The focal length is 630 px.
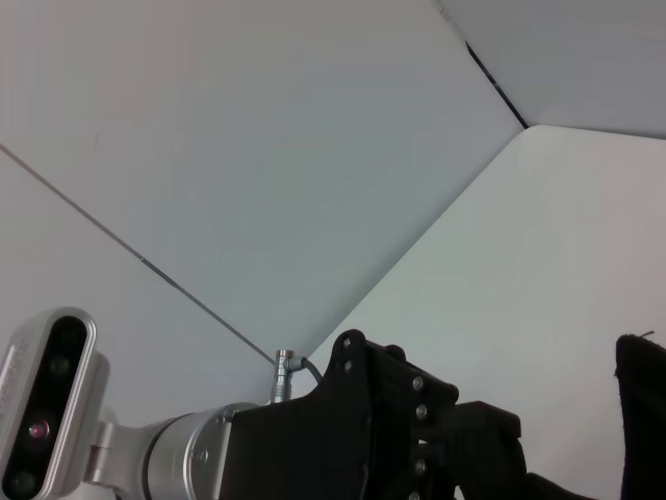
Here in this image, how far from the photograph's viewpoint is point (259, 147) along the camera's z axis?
641mm

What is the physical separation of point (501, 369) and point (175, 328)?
1.109ft

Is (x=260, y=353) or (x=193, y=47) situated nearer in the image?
(x=193, y=47)

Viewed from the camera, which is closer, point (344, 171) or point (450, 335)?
point (450, 335)

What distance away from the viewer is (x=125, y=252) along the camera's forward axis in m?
0.62

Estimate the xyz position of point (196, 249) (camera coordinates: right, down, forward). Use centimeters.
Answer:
(-14.7, -0.2, 64.4)

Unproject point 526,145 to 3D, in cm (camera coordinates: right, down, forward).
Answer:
(20.7, -11.8, 70.4)

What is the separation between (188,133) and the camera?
612 millimetres

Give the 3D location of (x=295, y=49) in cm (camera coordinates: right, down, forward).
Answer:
(-4.5, -20.1, 62.8)

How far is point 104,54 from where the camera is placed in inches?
22.35

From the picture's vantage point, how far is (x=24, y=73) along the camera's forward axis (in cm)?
54.9

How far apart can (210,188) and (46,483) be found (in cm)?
43.8

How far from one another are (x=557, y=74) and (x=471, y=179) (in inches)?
6.18

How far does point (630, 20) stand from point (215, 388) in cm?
52.6

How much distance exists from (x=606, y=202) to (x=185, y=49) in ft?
1.32

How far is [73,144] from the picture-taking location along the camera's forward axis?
0.58m

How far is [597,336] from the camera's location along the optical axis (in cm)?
45.8

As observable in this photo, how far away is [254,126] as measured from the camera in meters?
0.63

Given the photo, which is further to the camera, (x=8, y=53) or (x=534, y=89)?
(x=534, y=89)

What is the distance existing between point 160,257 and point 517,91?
1.402ft

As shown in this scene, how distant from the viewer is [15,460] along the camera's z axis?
0.22m
